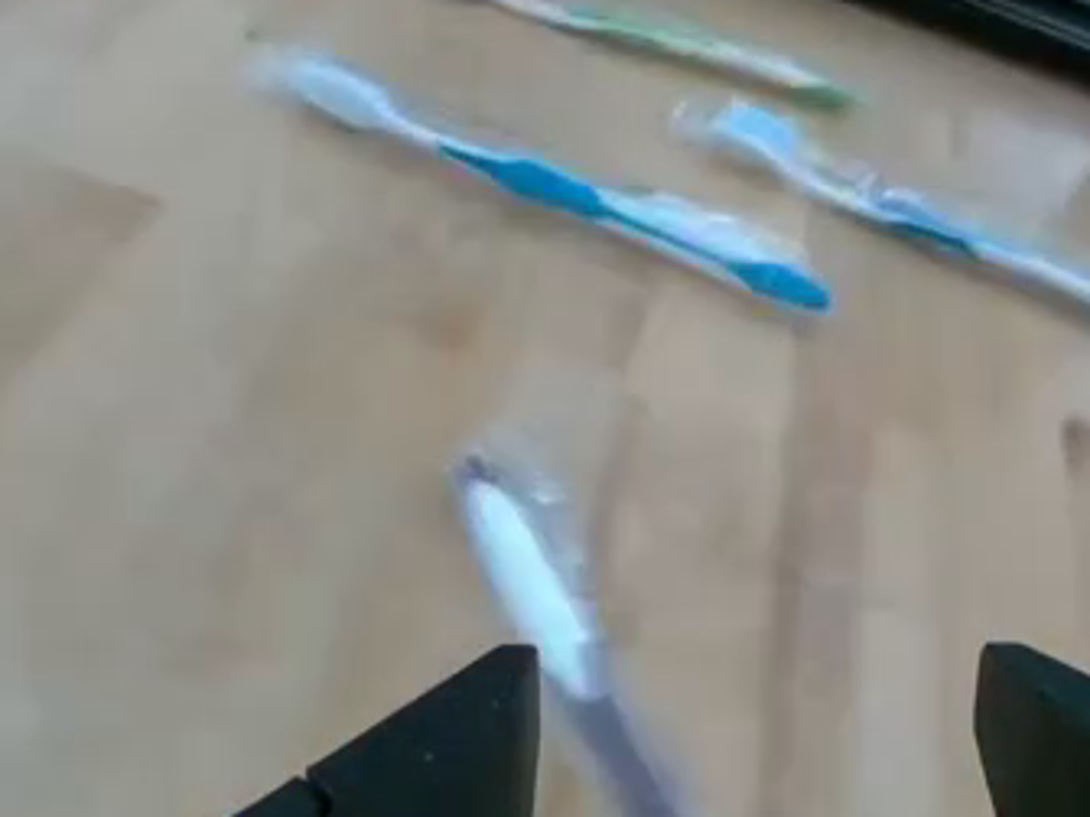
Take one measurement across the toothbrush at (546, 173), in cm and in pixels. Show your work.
Real size: about 20.1 cm
Edges: (264, 56), (829, 292)
Size in the image = sqrt((829 - 264)^2 + (292 - 56)^2) = 612 px
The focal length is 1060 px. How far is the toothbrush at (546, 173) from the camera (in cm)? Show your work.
Depth = focal length * real size / size in the image = 1060 * 20.1 / 612 = 34.8 cm
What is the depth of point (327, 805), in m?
0.071
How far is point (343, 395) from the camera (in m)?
0.268
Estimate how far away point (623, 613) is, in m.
0.250
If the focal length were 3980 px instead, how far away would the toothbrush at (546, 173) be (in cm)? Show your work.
Depth = focal length * real size / size in the image = 3980 * 20.1 / 612 = 130.7 cm
